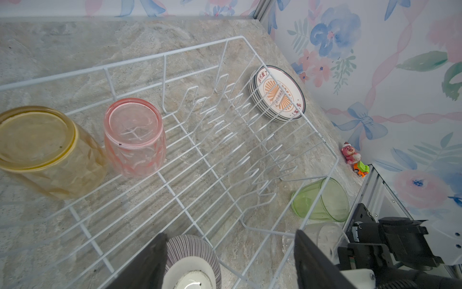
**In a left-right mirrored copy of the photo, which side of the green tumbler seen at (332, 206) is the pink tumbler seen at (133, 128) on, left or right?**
right

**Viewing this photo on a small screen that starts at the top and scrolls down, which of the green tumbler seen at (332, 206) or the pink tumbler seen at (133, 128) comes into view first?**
the pink tumbler

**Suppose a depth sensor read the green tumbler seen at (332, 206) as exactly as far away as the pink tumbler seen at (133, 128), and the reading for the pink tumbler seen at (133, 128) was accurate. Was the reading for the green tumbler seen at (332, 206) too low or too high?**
too low

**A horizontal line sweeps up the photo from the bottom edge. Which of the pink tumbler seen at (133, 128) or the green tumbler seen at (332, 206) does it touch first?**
the green tumbler

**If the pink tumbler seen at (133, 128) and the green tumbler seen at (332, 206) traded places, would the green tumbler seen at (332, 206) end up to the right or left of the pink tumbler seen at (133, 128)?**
left

